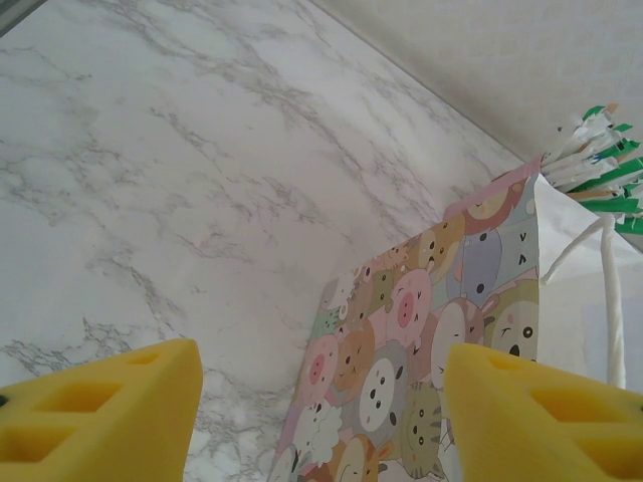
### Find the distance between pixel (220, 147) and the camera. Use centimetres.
44.5 centimetres

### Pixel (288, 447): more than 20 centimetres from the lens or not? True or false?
True

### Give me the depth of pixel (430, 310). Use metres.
0.261 metres

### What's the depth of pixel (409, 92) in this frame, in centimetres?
64.6 centimetres

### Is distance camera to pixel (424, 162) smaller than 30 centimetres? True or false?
False

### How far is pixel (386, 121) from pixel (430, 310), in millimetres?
404 millimetres

